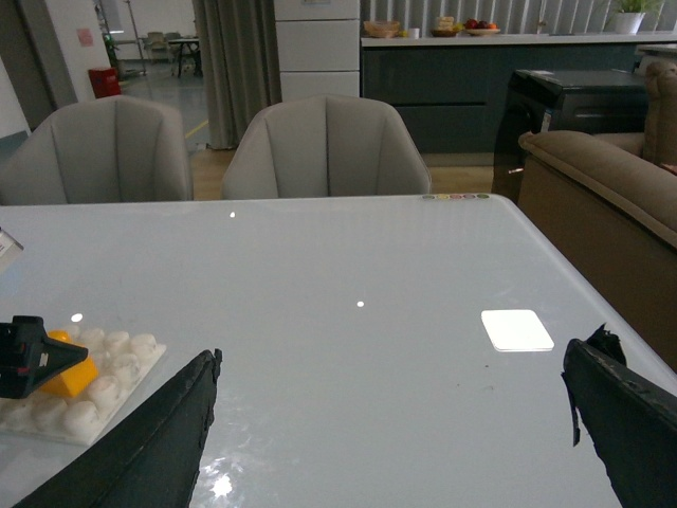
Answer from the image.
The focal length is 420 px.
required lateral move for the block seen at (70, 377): Left.
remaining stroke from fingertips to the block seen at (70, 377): 0.197 m.
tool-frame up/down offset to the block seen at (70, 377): 0.212 m down.
